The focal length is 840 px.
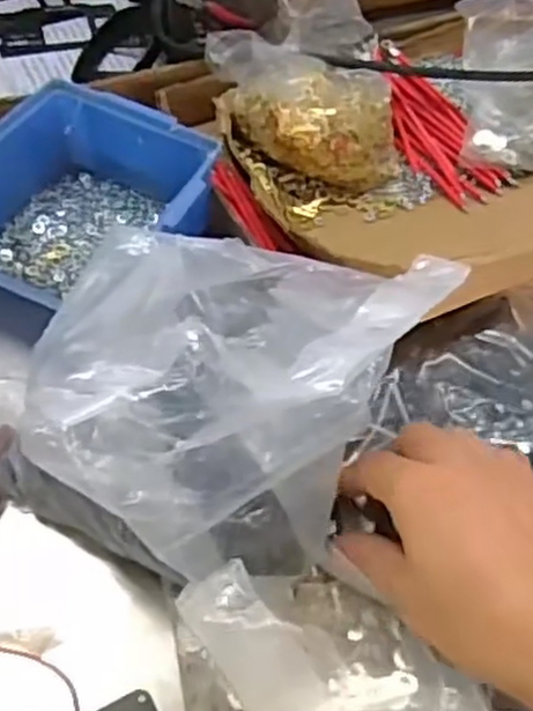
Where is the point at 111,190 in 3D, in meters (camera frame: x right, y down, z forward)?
(-0.099, -0.106, 0.535)

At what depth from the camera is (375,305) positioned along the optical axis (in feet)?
1.124

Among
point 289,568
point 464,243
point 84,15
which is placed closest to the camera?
point 289,568

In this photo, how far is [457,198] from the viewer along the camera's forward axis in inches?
20.59

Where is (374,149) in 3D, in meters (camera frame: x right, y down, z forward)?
(0.069, -0.132, 0.525)

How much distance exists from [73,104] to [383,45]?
230 millimetres

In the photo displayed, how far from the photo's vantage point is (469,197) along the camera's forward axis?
0.521 meters

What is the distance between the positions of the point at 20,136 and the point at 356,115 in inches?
8.09

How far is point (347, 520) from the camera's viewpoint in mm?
415

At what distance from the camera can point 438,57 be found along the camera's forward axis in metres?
0.594

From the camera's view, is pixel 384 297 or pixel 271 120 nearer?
pixel 384 297

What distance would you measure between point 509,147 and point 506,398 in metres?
0.193

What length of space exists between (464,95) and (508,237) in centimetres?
13.8

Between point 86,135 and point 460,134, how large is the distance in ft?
0.806

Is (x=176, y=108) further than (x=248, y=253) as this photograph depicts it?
Yes

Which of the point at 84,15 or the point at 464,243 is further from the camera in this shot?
the point at 84,15

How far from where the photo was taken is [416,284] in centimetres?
35.6

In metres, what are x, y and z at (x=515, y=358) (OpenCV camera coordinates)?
(0.136, 0.002, 0.453)

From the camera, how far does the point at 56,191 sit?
1.754 feet

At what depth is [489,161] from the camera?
1.739ft

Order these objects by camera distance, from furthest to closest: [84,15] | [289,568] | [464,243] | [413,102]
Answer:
[84,15], [413,102], [464,243], [289,568]

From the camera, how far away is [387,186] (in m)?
0.534
